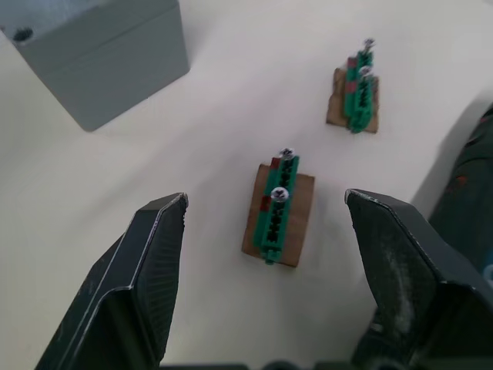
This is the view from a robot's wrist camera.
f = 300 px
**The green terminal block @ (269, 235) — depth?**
119 mm

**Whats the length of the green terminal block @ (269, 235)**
48 mm

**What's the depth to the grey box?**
134 mm

